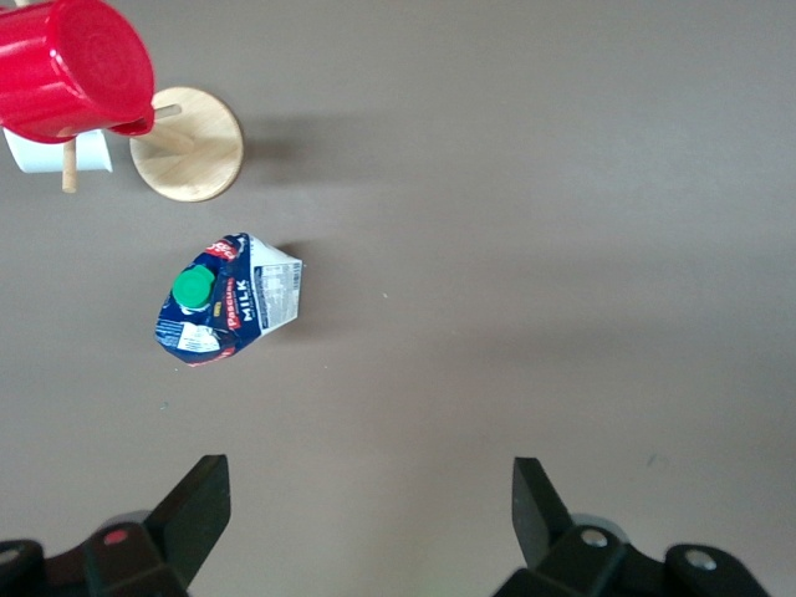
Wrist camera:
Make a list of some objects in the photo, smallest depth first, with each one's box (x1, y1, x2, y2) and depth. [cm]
red mug: [0, 0, 154, 143]; 25.0 cm
white mug: [4, 129, 112, 173]; 41.7 cm
blue milk carton: [155, 233, 302, 366]; 45.3 cm
wooden mug tree: [62, 87, 244, 201]; 54.3 cm

